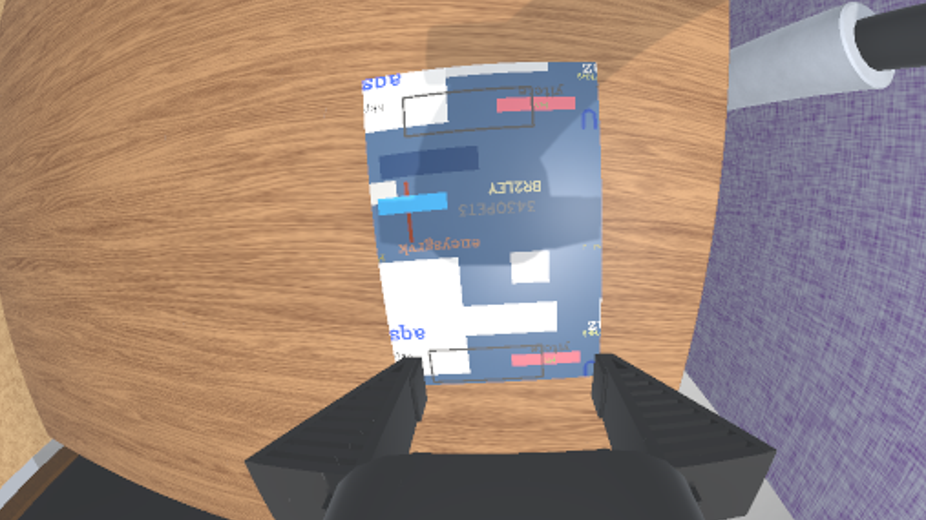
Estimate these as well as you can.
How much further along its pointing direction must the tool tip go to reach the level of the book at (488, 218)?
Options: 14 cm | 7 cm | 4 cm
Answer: 14 cm
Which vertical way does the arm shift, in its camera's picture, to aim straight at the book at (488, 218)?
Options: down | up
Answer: up
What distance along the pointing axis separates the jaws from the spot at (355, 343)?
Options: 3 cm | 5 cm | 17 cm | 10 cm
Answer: 17 cm
